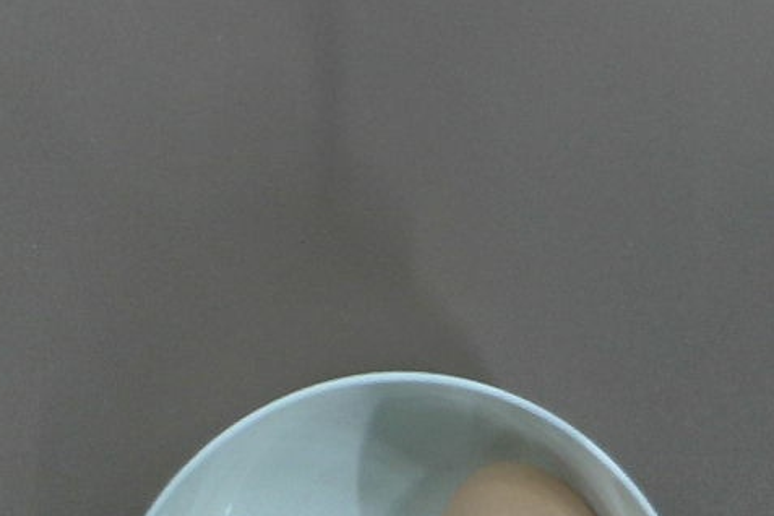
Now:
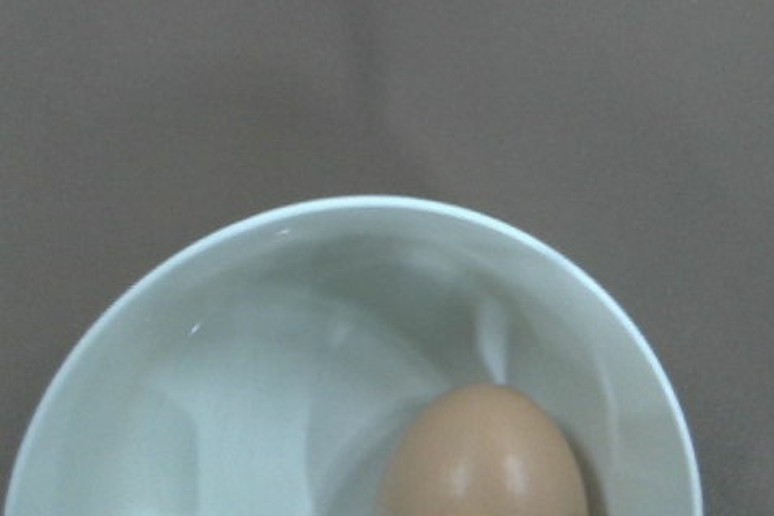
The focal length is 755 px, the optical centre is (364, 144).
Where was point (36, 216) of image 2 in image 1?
[140, 301]
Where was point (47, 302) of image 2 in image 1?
[152, 379]
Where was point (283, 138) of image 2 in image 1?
[359, 226]
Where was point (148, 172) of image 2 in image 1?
[240, 259]
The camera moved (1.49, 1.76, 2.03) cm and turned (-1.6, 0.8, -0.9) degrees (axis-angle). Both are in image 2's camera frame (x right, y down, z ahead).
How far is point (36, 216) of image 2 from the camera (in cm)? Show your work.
Same point in image 1: (140, 301)
Lens distortion: small
Without the rotation = (140, 301) rotated by (1.6, -0.8, 0.9) degrees = (127, 276)
Parallax in x = 127 - 36 = 91 px
Pixels from centre = 127 - 364 = -237 px
Depth = (focal length * move right - pixels from centre * move ahead) / parallax = (755 * 1.49 - (-237) * 2.03) / 91 = (1124.95 - (-481.11)) / 91 = 1606.06 / 91 = 17.6 cm
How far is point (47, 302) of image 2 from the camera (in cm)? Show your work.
Same point in image 1: (152, 379)
Lens distortion: small
Without the rotation = (152, 379) rotated by (1.6, -0.8, 0.9) degrees = (139, 354)
Parallax in x = 139 - 47 = 92 px
Pixels from centre = 139 - 364 = -225 px
Depth = (focal length * move right - pixels from centre * move ahead) / parallax = (755 * 1.49 - (-225) * 2.03) / 92 = (1124.95 - (-456.75)) / 92 = 1581.7 / 92 = 17.2 cm
